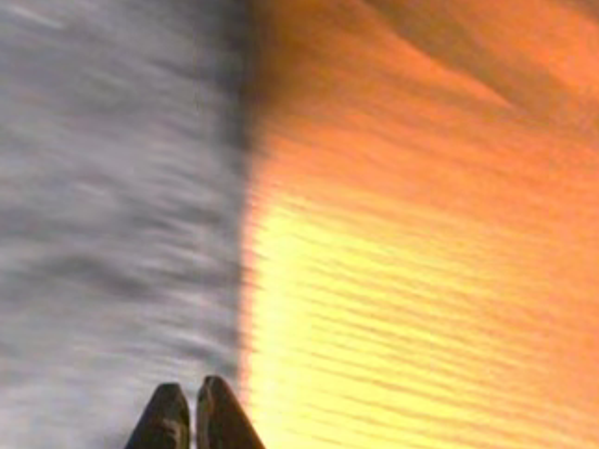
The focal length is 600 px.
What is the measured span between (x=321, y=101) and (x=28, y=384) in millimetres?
104

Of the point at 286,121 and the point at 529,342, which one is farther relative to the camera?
the point at 529,342

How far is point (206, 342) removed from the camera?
0.496 feet

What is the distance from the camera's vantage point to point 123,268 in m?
0.139

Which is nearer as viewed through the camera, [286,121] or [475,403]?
[286,121]

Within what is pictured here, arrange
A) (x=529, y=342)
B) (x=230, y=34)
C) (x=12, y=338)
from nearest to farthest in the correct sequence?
(x=230, y=34) < (x=12, y=338) < (x=529, y=342)

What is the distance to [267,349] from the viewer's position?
0.155m

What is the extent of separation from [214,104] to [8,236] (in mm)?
57

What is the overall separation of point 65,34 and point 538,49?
97 millimetres

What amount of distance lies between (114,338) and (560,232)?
0.360 feet

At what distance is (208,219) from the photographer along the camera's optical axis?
0.138 meters

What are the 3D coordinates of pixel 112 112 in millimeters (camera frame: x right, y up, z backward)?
(-40, 24, -124)

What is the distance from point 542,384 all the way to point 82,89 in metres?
0.138

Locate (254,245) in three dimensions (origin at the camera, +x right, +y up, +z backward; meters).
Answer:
(-0.011, -0.005, -0.142)

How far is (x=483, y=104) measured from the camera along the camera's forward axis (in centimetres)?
13.6

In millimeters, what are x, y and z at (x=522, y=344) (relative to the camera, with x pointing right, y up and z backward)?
(55, -30, -165)

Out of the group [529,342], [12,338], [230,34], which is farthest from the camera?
[529,342]

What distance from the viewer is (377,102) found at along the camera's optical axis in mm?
133

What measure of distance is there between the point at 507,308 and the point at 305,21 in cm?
8.7

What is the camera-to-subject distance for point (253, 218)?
0.139 m

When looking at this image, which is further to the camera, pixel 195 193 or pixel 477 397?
pixel 477 397

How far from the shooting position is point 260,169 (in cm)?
13.4

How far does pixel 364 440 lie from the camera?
17.1 cm
